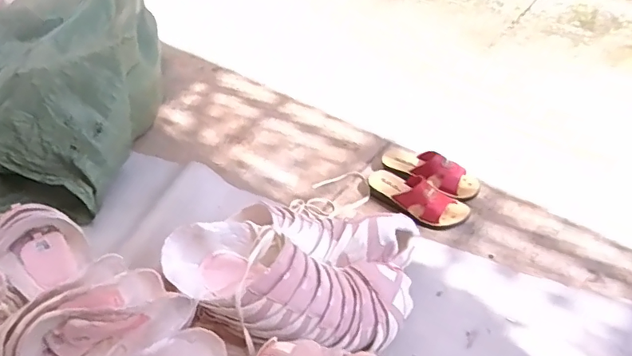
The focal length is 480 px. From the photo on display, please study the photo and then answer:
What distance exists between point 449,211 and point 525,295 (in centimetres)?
22.0

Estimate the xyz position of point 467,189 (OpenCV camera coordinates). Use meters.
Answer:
(0.332, 0.025, 1.058)

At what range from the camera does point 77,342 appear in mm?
674

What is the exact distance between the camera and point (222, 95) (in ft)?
4.727

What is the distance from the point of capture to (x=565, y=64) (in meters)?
1.446

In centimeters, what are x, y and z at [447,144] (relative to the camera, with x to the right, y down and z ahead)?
(42.8, -10.8, 156.9)

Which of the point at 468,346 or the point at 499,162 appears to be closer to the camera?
the point at 468,346

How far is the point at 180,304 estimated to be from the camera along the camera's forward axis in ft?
2.275

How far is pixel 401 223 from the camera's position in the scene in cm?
88.5

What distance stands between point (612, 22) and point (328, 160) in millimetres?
1063

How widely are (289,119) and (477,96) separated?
2.062 feet

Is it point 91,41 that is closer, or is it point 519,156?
point 91,41

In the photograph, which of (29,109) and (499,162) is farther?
(499,162)

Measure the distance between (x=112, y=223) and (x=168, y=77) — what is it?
63.1 cm

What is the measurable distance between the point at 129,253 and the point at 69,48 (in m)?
0.506

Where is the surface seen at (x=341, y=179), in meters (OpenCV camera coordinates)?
(0.060, 0.003, 1.146)

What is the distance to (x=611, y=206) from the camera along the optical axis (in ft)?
4.100

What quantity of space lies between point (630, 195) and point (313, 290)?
0.972 meters

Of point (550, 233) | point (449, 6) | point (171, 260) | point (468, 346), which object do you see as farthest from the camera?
point (449, 6)

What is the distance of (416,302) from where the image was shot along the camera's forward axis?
899 millimetres

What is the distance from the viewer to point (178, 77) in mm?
1578

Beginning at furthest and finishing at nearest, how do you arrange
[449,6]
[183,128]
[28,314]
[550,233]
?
[449,6]
[183,128]
[550,233]
[28,314]

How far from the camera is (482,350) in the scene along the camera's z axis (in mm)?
829
